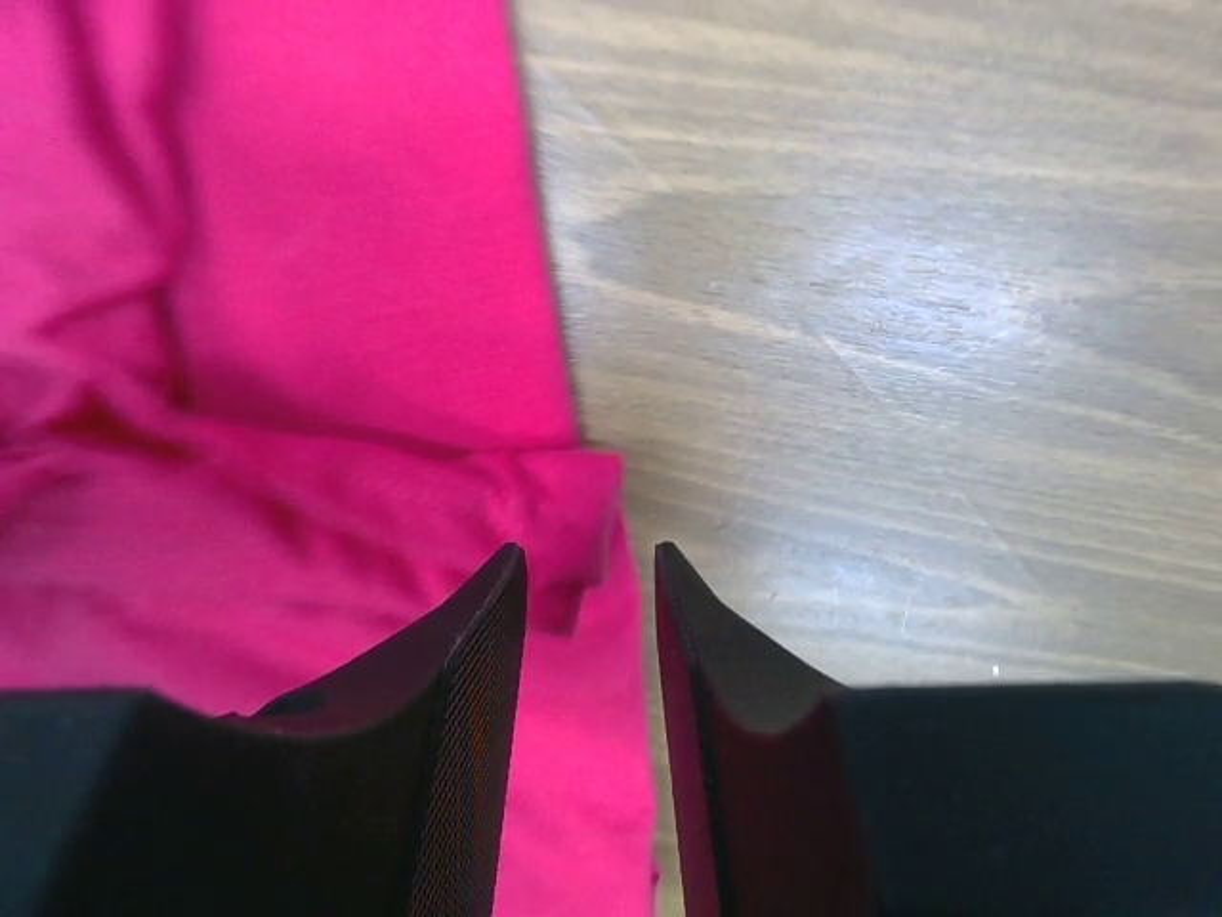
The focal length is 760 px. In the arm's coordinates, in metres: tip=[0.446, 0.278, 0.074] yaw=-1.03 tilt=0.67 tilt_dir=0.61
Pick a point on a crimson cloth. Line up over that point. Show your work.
Crimson cloth: at (287, 402)
Where the gripper would land: (600, 518)
Gap right in the image ≈ -0.077 m
Gap up in the image ≈ 0.027 m
Image right, in the arm's axes = (cos(yaw), sin(yaw)) = (cos(-1.03), sin(-1.03)) = (0.515, -0.857)
Image up, in the arm's axes = (-sin(yaw), cos(yaw)) = (0.857, 0.515)
Move = gap right × image right + gap up × image up = -0.077 × (0.515, -0.857) + 0.027 × (0.857, 0.515) = (-0.017, 0.080) m
Goal = tip + move = (0.446, 0.278) + (-0.017, 0.080) = (0.429, 0.358) m
Length of the move = √((-0.017)² + 0.080²) = 0.082 m
Already lined up (within 0.02 m)? 0.082 ≥ 0.02, so no
